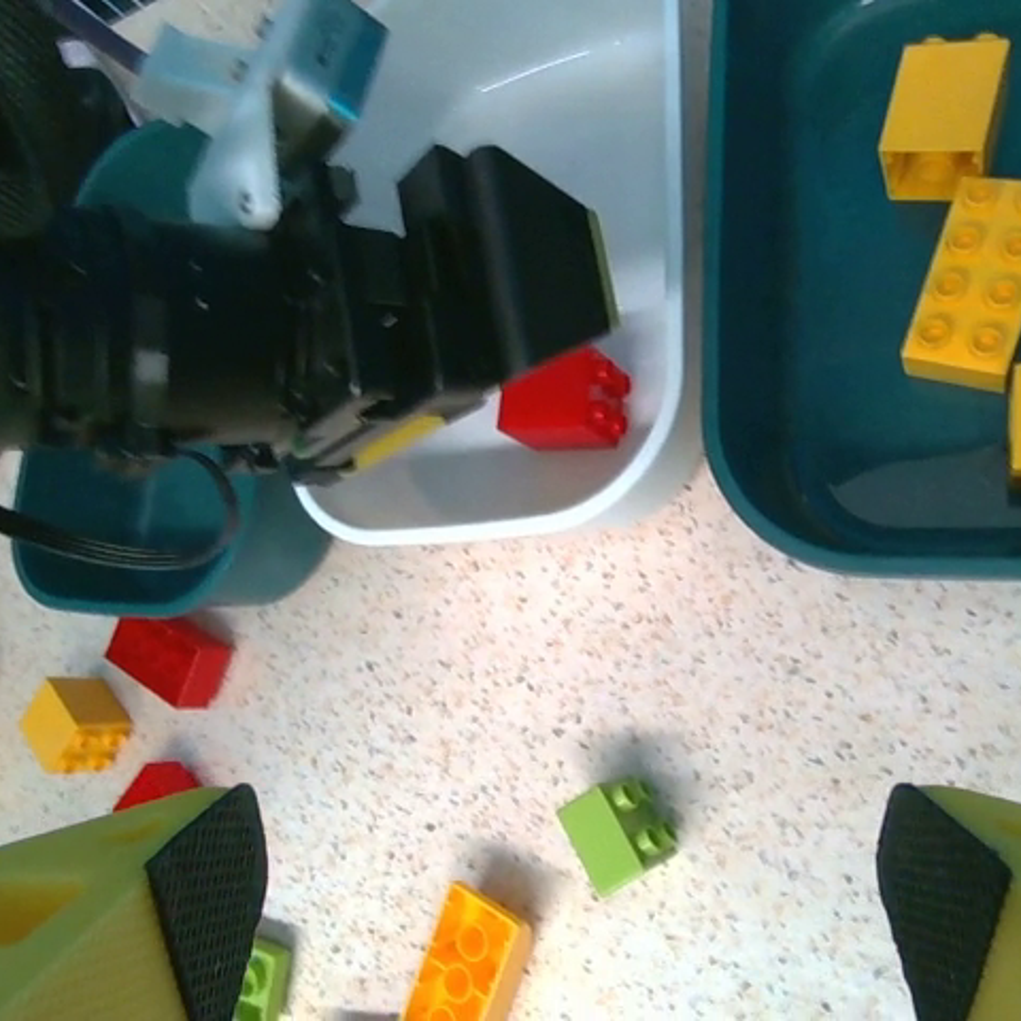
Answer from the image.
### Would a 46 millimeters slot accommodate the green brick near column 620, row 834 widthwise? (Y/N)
Y

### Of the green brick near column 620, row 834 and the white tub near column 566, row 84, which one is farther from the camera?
the white tub

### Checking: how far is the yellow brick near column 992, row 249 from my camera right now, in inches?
roughly 10.3 inches

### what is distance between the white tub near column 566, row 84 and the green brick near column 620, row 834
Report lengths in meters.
roughly 0.320 meters

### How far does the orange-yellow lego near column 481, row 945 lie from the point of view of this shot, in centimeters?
roughly 30.0 centimeters

